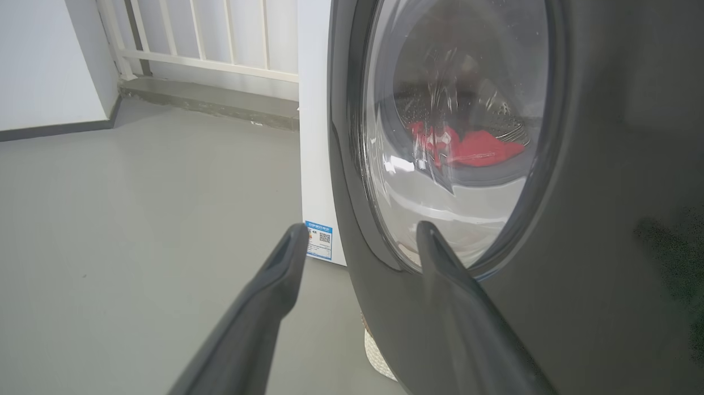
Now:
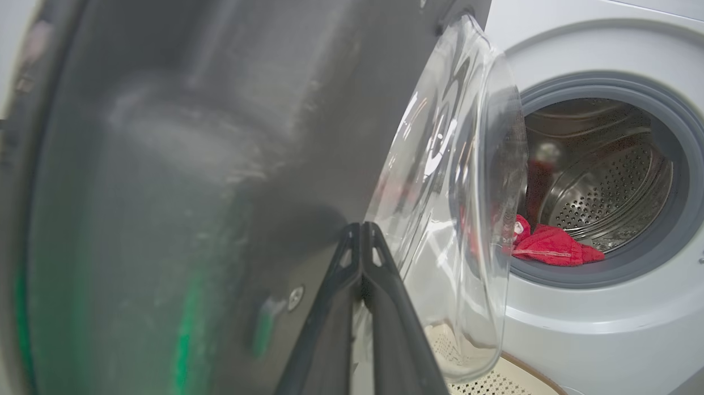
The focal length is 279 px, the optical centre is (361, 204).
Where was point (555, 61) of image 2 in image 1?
out of view
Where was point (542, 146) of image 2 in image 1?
[460, 63]
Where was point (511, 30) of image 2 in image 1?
out of view
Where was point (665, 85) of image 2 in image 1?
out of view
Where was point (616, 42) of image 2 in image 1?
out of view
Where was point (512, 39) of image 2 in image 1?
out of view
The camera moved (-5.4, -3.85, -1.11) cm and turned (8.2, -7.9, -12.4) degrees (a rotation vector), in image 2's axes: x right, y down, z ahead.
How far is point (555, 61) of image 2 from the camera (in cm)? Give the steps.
In image 1: out of view, so can't triangulate
Depth by eye ≈ 37.0 cm
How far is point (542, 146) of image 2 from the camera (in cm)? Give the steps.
In image 1: (460, 63)
Lens distortion: small
Without the rotation = (460, 63) rotated by (-8.2, 7.9, 12.4) degrees = (523, 131)
Parallax in x = 523 - 542 = -19 px
Pixels from centre = 523 - 361 = 162 px
Depth = (focal length × move right - pixels from centre × move ahead) / parallax = (279 × (-5.4) - 162 × (-1.11)) / (-19) = (-1506.6 - (-179.82)) / (-19) = -1326.78 / (-19) = 69.8 cm
